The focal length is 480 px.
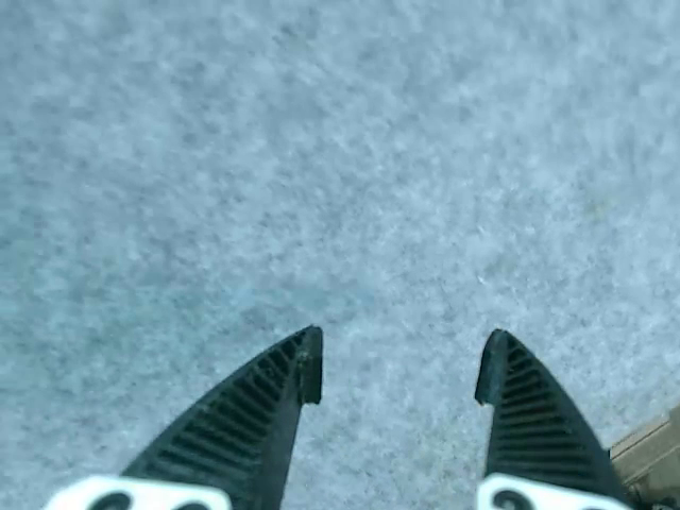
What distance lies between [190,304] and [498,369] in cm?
8.9

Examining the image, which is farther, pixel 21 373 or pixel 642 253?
pixel 642 253

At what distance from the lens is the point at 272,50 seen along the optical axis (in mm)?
134

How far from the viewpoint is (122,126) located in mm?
131

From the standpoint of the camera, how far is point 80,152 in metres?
0.130

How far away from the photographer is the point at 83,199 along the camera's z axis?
132mm

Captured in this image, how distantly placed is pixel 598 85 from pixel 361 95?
79mm

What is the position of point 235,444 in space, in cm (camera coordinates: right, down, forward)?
(-2.1, 3.4, 8.6)

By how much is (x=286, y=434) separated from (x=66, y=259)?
8.2cm

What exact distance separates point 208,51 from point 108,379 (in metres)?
0.099

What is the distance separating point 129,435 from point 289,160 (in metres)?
0.097

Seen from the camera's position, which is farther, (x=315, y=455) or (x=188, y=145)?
(x=315, y=455)

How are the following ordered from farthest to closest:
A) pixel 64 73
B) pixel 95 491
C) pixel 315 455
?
pixel 315 455, pixel 64 73, pixel 95 491

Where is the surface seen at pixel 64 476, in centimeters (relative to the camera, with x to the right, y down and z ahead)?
(-8.8, 6.7, 14.6)

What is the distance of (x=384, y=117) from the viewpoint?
0.144 meters

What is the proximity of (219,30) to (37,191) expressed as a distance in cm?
6.6

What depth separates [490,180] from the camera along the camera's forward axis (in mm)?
155

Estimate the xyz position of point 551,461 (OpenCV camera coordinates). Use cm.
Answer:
(3.5, 3.7, 8.5)

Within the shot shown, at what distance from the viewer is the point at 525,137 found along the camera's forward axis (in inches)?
6.09

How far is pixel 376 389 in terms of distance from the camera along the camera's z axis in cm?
16.2

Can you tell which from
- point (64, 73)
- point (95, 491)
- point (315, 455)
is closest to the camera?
point (95, 491)

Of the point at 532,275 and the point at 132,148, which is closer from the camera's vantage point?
the point at 132,148

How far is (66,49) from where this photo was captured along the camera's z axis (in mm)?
125
